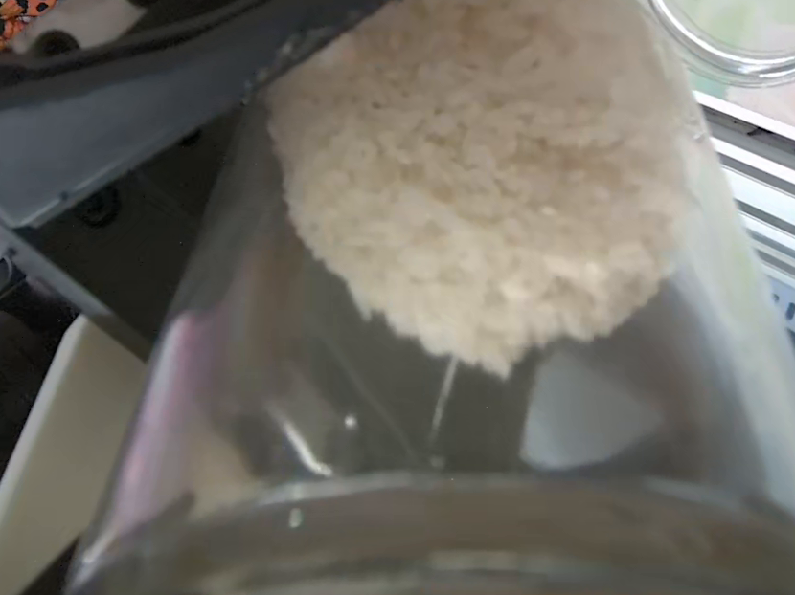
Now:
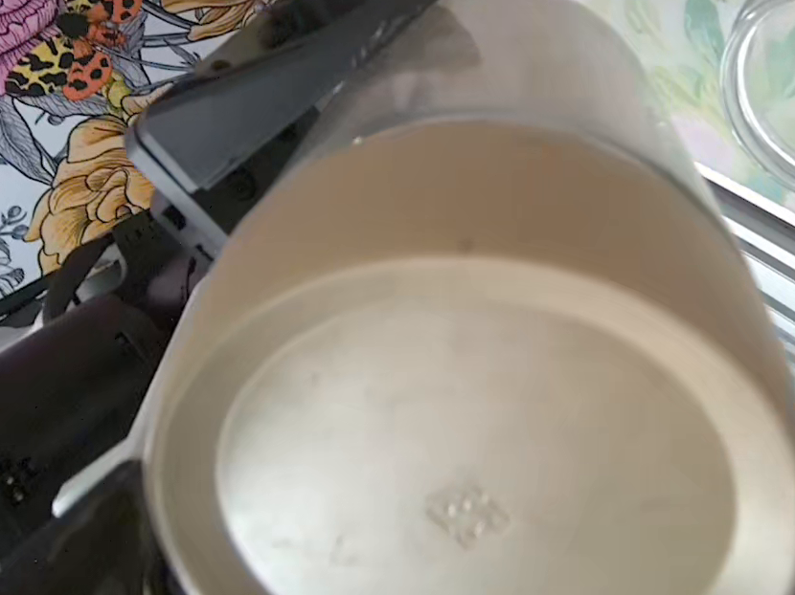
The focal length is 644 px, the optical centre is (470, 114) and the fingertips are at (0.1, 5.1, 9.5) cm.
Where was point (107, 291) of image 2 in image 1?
out of view
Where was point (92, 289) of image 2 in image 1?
out of view
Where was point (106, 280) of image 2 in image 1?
out of view
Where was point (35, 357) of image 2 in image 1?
out of view
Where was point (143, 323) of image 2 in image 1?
[8, 327]
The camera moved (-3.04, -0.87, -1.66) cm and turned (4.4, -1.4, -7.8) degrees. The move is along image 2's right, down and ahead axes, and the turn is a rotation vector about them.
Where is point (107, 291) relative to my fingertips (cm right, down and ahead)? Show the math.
In image 1: out of view, so can't triangulate
Depth by eye: about 21.3 cm
Right of the camera: about -12.0 cm
Down from the camera: about 5.4 cm
Offset = (right, down, depth) - fingertips = (-12.0, 5.4, 21.3) - (0.1, 5.1, 9.5) = (-12.1, 0.3, 11.8) cm
Between the fingers? no
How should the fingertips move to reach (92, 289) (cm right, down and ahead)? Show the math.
In image 1: out of view, so can't triangulate
Depth by eye: about 21.3 cm
Right of the camera: about -12.5 cm
Down from the camera: about 5.4 cm
Offset = (right, down, depth) - fingertips = (-12.5, 5.4, 21.3) - (0.1, 5.1, 9.5) = (-12.6, 0.3, 11.8) cm
Between the fingers? no
